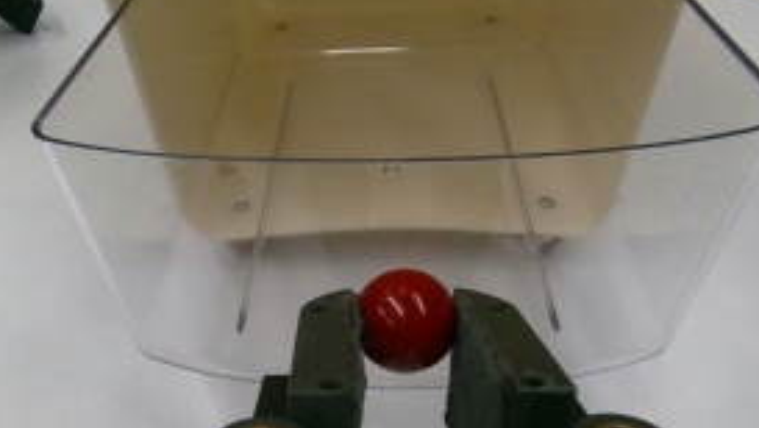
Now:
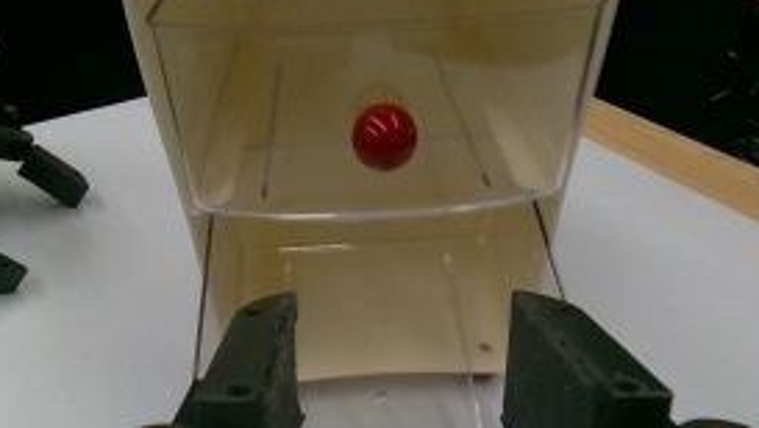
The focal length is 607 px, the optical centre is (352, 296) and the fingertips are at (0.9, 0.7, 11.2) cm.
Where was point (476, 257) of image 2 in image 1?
[527, 70]
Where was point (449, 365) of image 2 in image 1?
[501, 223]
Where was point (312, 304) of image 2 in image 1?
[319, 139]
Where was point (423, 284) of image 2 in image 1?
[460, 110]
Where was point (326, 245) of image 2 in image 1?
[329, 51]
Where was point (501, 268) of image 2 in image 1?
[561, 87]
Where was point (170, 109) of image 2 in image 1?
out of view
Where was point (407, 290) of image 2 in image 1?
[439, 117]
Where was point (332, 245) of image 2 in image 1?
[336, 51]
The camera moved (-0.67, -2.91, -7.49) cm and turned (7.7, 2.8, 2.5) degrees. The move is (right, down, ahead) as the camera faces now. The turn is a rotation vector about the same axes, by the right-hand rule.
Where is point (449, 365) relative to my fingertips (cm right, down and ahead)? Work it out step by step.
Match in image 1: (501, 223)
Lens distortion: small
Without the rotation = (501, 223) rotated by (-7.7, -2.8, -2.5) degrees = (467, 300)
Parallax in y = 300 - 365 = -65 px
Pixels from centre = 300 - 296 = 4 px
Depth = (focal length * move down - pixels from centre * move ahead) / parallax = (607 * (-2.91) - 4 * (-7.49)) / (-65) = (-1766.37 - (-29.96)) / (-65) = -1736.41 / (-65) = 26.7 cm
Right of the camera = (x - centre x) * depth / focal length = (449 - 352) * 26.7 / 607 = 4.3 cm
Down from the camera = (y - centre y) * depth / focal length = (365 - 296) * 26.7 / 607 = 3.0 cm
From the fingertips = (right, down, depth) - fingertips = (4.3, 3.0, 26.7) - (0.9, 0.7, 11.2) = (3.4, 2.3, 15.5) cm
Between the fingers? no
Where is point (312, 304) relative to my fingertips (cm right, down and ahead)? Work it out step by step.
Match in image 1: (319, 139)
Lens distortion: small
Without the rotation = (319, 139) rotated by (-7.7, -2.8, -2.5) degrees = (285, 225)
Parallax in y = 225 - 304 = -79 px
Pixels from centre = 225 - 296 = -71 px
Depth = (focal length * move down - pixels from centre * move ahead) / parallax = (607 * (-2.91) - (-71) * (-7.49)) / (-79) = (-1766.37 - 531.79) / (-79) = -2298.16 / (-79) = 29.1 cm
Right of the camera = (x - centre x) * depth / focal length = (312 - 352) * 29.1 / 607 = -1.9 cm
Down from the camera = (y - centre y) * depth / focal length = (304 - 296) * 29.1 / 607 = 0.4 cm
From the fingertips = (right, down, depth) - fingertips = (-1.9, 0.4, 29.1) - (0.9, 0.7, 11.2) = (-2.8, -0.3, 17.9) cm
Between the fingers? no
